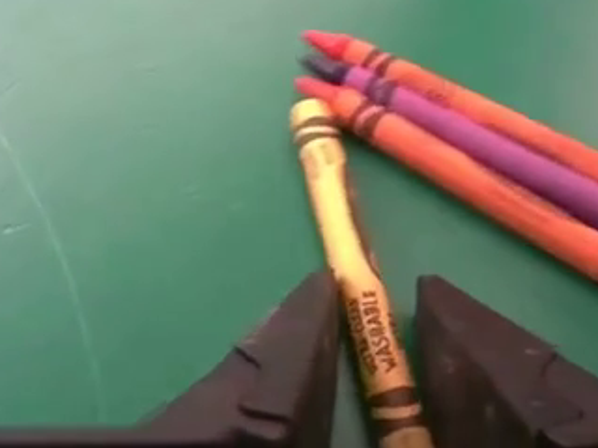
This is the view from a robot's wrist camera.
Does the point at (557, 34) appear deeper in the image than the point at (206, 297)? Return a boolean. True
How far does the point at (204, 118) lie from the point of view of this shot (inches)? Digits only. 4.6
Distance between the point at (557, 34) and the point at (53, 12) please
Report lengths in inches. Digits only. 4.5
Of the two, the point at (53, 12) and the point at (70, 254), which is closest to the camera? point at (70, 254)
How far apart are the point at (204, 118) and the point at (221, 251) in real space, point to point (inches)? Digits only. 1.2
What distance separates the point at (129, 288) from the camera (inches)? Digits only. 3.8
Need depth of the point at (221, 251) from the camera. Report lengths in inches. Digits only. 4.0
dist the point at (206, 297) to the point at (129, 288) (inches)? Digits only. 0.5
